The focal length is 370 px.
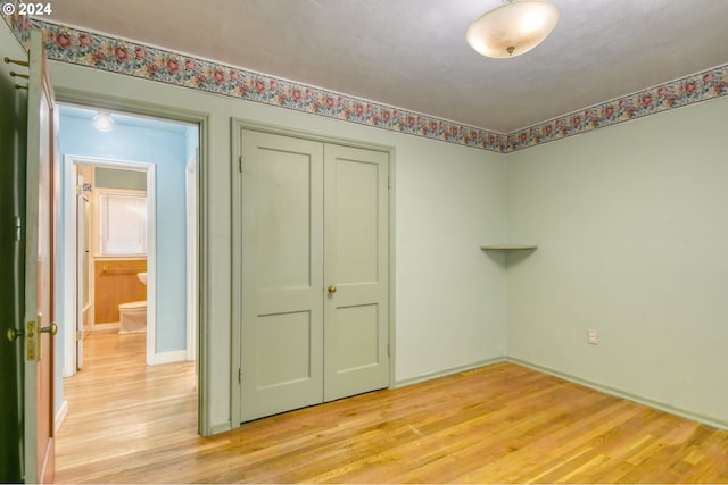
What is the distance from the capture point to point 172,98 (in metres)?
2.38

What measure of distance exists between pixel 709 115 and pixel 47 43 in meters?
4.22

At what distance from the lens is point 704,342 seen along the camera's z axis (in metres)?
2.68

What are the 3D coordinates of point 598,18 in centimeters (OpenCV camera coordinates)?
(125, -120, 200)

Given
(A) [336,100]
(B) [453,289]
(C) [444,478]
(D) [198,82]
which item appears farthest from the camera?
(B) [453,289]

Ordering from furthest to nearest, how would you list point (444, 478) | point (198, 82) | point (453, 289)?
point (453, 289), point (198, 82), point (444, 478)

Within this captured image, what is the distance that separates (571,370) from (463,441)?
1.70 m

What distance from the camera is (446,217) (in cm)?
367

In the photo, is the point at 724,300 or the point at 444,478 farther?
the point at 724,300

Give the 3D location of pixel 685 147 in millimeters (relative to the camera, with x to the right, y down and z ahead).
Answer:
(2368, -704, 2764)

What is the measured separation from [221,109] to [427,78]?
148 centimetres

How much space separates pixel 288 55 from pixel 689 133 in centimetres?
291

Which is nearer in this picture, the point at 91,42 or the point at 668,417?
the point at 91,42

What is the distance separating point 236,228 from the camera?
2580 mm

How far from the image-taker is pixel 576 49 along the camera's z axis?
232 centimetres

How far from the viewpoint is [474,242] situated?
3.89 meters

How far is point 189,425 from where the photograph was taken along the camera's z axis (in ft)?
8.59

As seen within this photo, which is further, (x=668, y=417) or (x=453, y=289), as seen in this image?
(x=453, y=289)

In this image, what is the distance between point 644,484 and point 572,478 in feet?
1.15

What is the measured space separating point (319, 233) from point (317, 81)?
1144 millimetres

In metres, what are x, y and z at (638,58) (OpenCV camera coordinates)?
(1.79, -1.20, 2.45)

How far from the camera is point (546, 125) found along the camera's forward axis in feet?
12.1

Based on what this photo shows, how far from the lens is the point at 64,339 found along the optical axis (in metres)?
3.42
